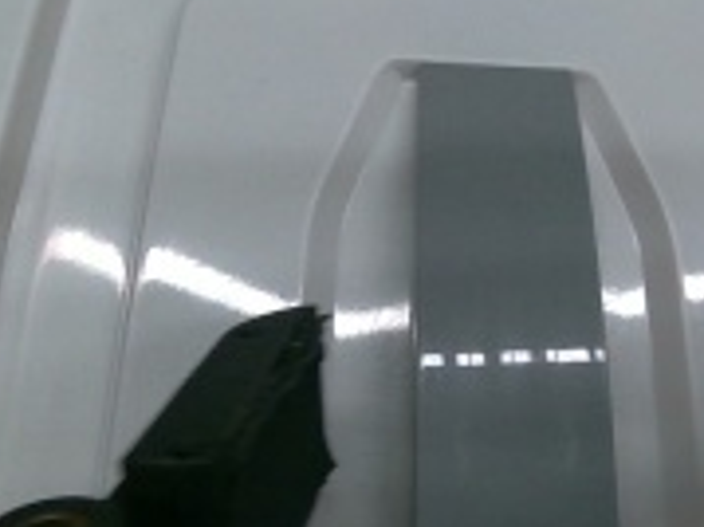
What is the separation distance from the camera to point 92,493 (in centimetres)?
11.6

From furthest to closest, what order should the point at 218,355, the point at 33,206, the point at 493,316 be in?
the point at 33,206
the point at 493,316
the point at 218,355

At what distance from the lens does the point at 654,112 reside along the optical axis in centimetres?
13.6

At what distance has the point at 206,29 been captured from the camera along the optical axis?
14.6 cm

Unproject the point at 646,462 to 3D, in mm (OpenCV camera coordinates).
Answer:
(41, 28, 113)

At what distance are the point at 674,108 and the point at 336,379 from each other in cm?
7.1

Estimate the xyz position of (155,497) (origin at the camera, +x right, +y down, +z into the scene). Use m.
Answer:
(-0.015, 0.018, 0.068)

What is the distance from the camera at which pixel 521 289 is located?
4.49 inches

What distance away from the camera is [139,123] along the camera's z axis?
13.9 centimetres

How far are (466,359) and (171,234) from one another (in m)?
0.050

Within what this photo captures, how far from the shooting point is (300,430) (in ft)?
0.279

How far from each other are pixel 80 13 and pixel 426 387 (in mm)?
87

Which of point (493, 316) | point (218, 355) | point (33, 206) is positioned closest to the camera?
point (218, 355)

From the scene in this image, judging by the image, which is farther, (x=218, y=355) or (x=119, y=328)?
(x=119, y=328)

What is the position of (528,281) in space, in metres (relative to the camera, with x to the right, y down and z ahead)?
(0.024, 0.002, 0.115)

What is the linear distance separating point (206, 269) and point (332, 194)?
22 mm

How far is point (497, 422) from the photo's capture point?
0.344ft

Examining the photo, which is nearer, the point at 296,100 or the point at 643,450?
the point at 643,450

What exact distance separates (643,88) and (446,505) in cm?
7.8

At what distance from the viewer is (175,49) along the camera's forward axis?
14.5 centimetres

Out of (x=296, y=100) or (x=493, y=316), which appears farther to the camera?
(x=296, y=100)

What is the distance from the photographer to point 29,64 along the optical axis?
0.466 ft

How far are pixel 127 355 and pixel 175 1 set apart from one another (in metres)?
0.061
